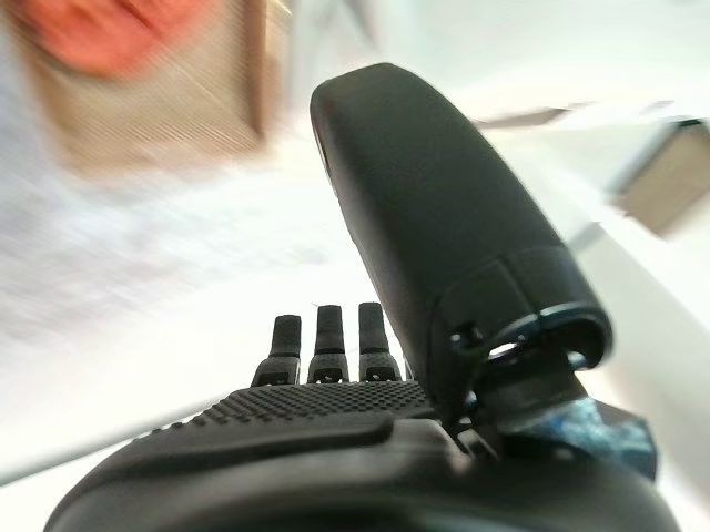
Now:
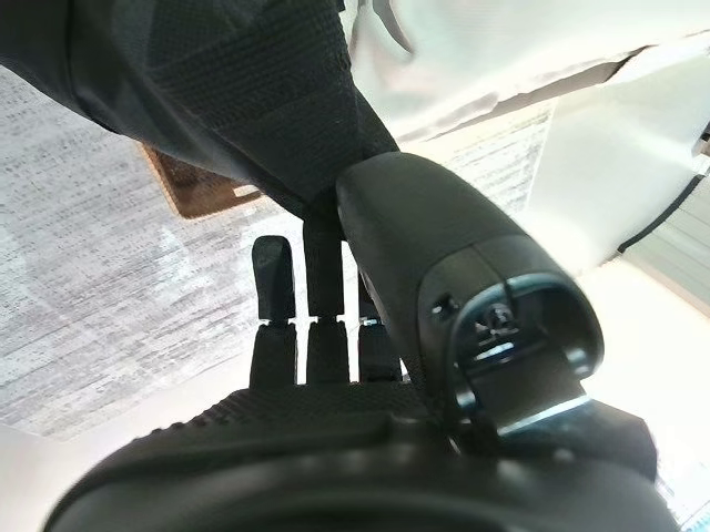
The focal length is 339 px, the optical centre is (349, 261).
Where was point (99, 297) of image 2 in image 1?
out of view
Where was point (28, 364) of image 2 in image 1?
out of view
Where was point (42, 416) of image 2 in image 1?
out of view
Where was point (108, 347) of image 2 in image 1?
out of view
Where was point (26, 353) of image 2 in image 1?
out of view
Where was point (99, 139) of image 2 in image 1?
out of view
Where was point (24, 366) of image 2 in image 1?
out of view
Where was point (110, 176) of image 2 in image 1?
out of view
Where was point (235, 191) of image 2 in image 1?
[134, 149]
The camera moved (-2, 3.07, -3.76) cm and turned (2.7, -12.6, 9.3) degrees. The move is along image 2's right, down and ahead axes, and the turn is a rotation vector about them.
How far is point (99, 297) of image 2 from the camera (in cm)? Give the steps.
Same point in image 1: out of view, so can't triangulate
Depth ≈ 95.4 cm
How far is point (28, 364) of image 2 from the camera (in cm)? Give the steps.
Same point in image 1: out of view, so can't triangulate
Depth ≈ 100.2 cm
